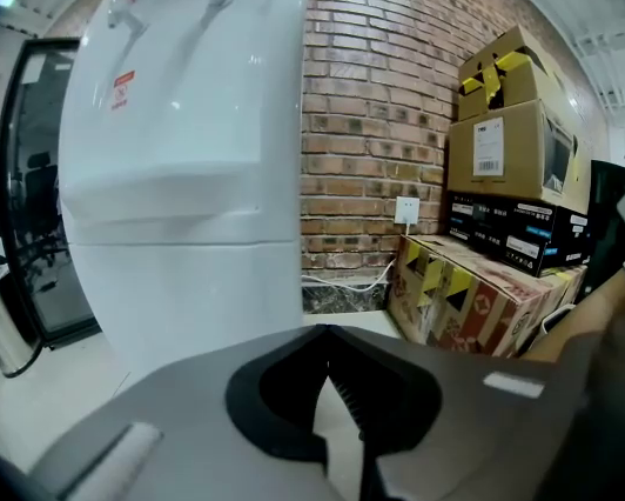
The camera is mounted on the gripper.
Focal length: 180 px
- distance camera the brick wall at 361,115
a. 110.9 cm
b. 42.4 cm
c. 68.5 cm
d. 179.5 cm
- b. 42.4 cm
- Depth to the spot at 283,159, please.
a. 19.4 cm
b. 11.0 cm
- b. 11.0 cm
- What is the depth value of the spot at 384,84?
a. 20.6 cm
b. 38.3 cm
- b. 38.3 cm
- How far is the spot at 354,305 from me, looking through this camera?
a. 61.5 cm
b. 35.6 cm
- a. 61.5 cm
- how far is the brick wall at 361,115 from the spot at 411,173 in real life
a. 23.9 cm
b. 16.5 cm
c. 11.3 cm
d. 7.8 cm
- a. 23.9 cm
